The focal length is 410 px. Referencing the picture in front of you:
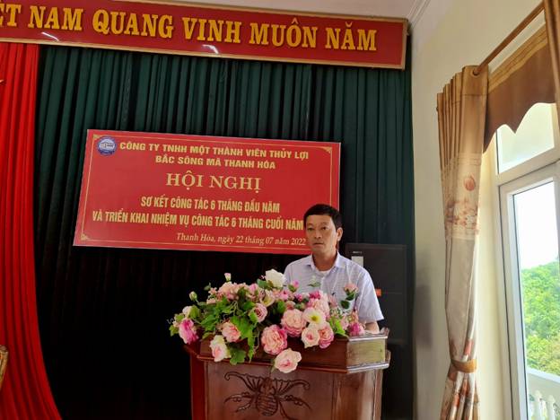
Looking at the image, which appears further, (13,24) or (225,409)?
(13,24)

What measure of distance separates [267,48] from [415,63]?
119 cm

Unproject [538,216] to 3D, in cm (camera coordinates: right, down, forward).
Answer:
(125, 3, 200)

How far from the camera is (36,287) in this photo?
298 cm

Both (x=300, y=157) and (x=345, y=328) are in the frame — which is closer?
(x=345, y=328)

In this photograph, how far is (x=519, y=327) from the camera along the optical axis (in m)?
2.15

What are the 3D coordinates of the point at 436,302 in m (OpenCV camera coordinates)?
(1.00, 0.59, 2.64)

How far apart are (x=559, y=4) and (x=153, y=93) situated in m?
2.71

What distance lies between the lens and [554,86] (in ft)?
5.28

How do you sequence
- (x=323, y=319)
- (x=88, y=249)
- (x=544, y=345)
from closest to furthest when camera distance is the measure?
(x=323, y=319) < (x=544, y=345) < (x=88, y=249)

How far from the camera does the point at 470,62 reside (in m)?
2.41

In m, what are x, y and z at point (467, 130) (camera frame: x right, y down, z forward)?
(0.99, -0.42, 2.19)

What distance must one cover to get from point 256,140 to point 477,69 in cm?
158

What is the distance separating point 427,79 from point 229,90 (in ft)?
5.00

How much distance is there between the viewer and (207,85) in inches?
132

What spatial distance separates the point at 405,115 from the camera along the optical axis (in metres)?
3.32

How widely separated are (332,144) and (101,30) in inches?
80.8

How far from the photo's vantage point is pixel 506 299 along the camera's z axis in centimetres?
223

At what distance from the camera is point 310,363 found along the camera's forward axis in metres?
1.11

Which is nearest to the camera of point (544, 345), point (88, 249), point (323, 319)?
point (323, 319)

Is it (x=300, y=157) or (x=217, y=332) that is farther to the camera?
(x=300, y=157)

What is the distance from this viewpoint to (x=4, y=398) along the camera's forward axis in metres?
2.74

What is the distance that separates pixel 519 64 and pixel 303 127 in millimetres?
1659
